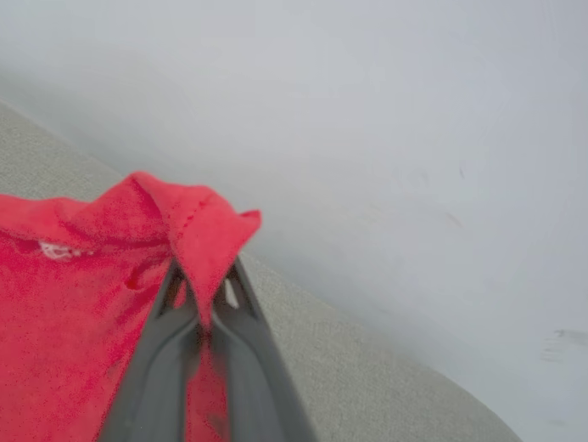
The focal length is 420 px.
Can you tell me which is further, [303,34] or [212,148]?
[212,148]

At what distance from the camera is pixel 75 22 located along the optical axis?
0.49m

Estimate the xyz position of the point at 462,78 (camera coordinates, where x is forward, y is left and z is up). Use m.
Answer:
(0.416, -0.148, 0.128)

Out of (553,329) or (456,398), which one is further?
(553,329)

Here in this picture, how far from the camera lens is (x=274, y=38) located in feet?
1.44

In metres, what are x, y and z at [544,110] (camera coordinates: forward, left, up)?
(0.413, -0.213, 0.095)

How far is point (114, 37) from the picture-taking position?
19.36 inches

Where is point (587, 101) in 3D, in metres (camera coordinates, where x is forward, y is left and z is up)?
(0.399, -0.240, 0.099)

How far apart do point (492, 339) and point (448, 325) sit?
2.07 inches

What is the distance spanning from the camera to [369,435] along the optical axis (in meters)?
0.35

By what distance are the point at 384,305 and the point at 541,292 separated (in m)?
0.18

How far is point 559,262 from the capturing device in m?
0.50

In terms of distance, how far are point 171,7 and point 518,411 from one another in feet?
2.32

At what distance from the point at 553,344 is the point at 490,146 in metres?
0.28

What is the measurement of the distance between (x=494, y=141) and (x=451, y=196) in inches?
2.82

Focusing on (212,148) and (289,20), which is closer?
(289,20)

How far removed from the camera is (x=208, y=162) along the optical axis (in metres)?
0.56

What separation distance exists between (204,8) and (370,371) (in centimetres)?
39.9

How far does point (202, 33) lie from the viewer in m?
0.46

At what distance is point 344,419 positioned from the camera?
34.4 cm

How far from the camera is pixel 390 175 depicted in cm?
49.5
